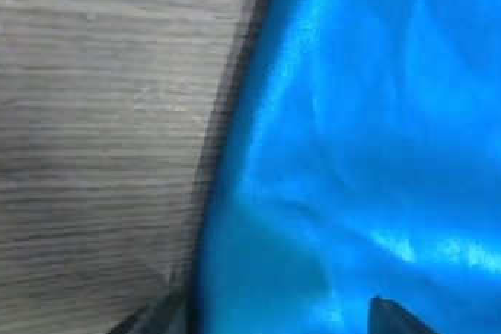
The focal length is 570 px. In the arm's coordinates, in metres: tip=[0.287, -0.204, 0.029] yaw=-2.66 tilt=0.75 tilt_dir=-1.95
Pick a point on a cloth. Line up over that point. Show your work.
Cloth: at (487, 75)
Spot straight below the gripper: (250, 294)
Error right in the image ~ 0.095 m
Error up in the image ~ 0.051 m
Image right, in the arm's axes = (cos(yaw), sin(yaw)) = (cos(-2.66), sin(-2.66)) = (-0.886, -0.463)
Image up, in the arm's axes = (-sin(yaw), cos(yaw)) = (0.463, -0.886)
Move = error right * image right + error up * image up = 0.095 * (-0.886, -0.463) + 0.051 * (0.463, -0.886) = (-0.061, -0.089) m
Target = tip + move = (0.287, -0.204) + (-0.061, -0.089) = (0.226, -0.293) m
Length of the move = sqrt((-0.061)**2 + (-0.089)**2) = 0.108 m
Already lined up (within 0.02 m)? 0.108 >= 0.02, so no
